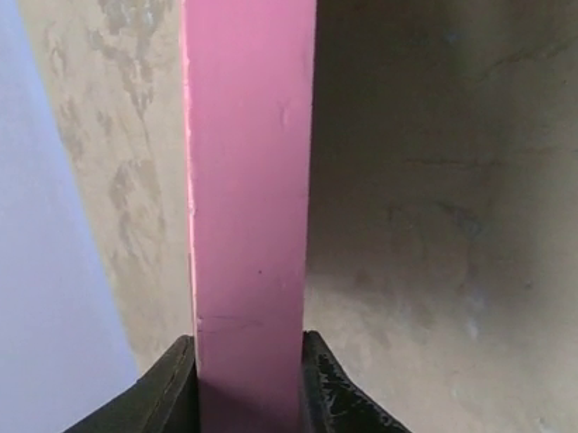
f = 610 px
Between the surface at (141,48) and the surface at (110,287), the one closer to the camera is the surface at (141,48).
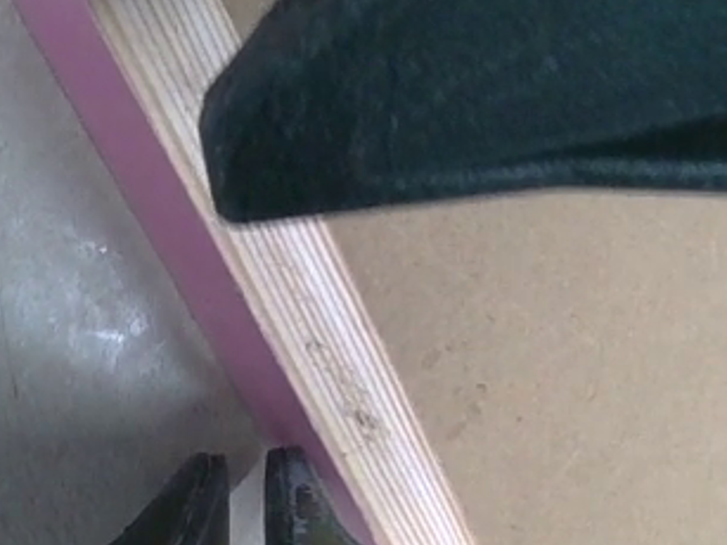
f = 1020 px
Between the surface at (410,432) and the surface at (273,48), the one closer to the camera is the surface at (273,48).
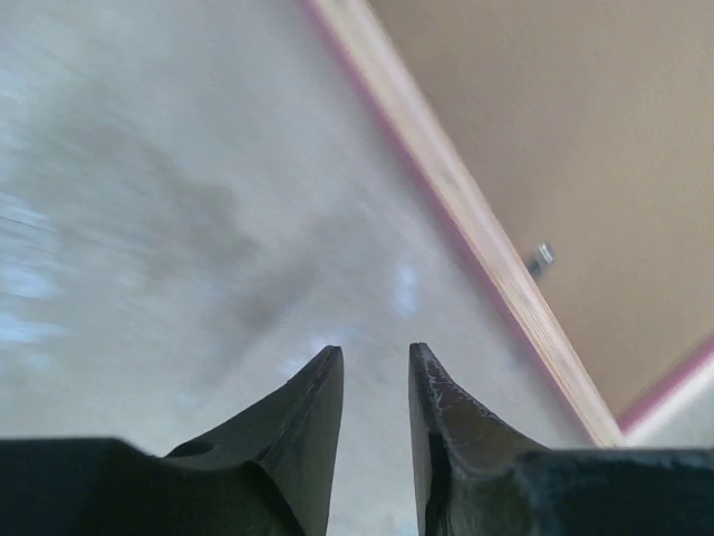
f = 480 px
Between the surface at (382,147) and the surface at (524,315), the one closer to the camera is the surface at (382,147).
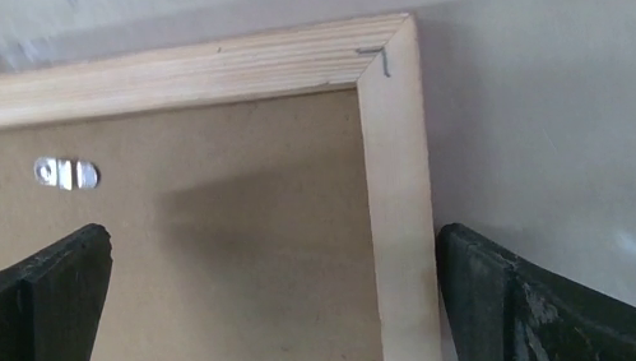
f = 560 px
Between the surface at (17,154) and the surface at (634,26), the one closer to the camera is the surface at (634,26).
